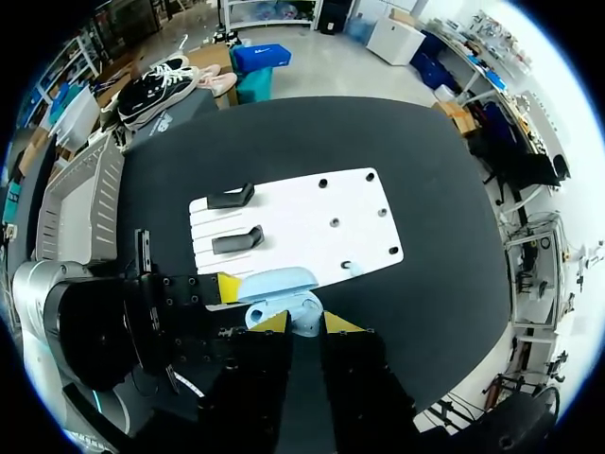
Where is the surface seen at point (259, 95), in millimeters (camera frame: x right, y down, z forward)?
(-275, -831, 924)

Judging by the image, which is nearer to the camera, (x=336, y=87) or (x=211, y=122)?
(x=211, y=122)

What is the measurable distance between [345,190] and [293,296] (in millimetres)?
222

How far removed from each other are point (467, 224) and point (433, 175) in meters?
0.133

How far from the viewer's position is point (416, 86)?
1560mm

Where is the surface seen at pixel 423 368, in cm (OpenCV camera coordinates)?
(21.6, 24.3, 26.4)

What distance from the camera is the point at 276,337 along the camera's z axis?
82 millimetres

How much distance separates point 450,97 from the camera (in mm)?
1422

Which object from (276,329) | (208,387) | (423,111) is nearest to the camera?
(276,329)

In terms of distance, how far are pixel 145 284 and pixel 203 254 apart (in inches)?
6.05

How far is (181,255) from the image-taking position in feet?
0.812

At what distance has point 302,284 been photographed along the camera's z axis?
0.109 metres

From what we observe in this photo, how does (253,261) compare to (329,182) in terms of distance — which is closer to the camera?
(253,261)

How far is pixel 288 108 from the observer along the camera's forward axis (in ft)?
1.049

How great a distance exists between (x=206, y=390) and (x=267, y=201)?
0.309 meters

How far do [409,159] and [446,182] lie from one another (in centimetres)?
10.4

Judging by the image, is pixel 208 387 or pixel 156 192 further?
pixel 156 192

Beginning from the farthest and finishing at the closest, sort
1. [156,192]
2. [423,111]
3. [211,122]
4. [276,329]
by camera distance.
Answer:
[423,111] > [211,122] > [156,192] > [276,329]

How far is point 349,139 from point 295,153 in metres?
0.105

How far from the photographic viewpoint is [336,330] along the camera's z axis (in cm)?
8.9

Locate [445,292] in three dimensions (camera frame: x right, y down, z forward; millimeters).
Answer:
(257, 102, 294)

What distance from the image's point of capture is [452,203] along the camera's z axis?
1.086 ft

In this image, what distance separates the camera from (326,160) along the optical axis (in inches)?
12.01
